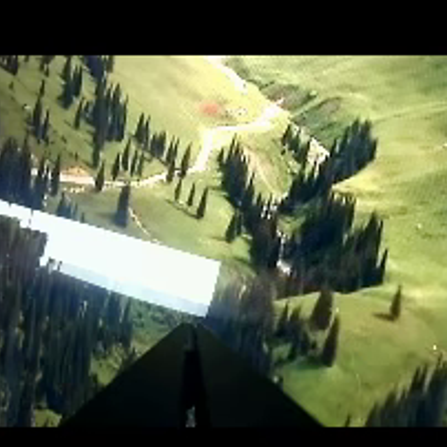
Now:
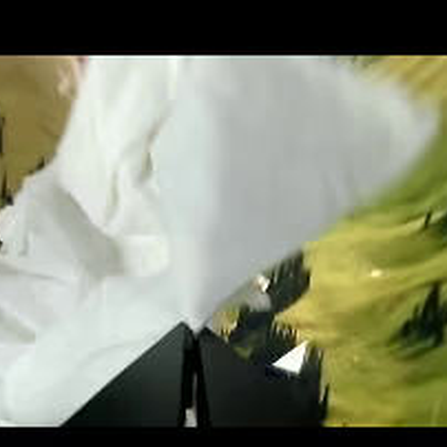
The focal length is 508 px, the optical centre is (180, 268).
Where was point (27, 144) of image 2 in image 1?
out of view
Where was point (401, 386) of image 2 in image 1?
out of view
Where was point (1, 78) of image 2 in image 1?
out of view
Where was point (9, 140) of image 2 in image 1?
out of view
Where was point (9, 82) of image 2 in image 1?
out of view
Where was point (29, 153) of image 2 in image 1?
out of view
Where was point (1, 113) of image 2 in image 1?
out of view
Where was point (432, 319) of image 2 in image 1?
out of view
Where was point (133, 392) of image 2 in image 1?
on the gripper
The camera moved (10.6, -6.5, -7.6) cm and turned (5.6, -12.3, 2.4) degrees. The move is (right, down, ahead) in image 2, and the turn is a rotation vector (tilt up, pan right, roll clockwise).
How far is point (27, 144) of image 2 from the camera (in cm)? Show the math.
In image 1: out of view, so can't triangulate
Estimated depth ≈ 51.2 cm
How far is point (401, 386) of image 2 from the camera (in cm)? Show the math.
In image 1: out of view, so can't triangulate
Estimated depth ≈ 37.1 cm
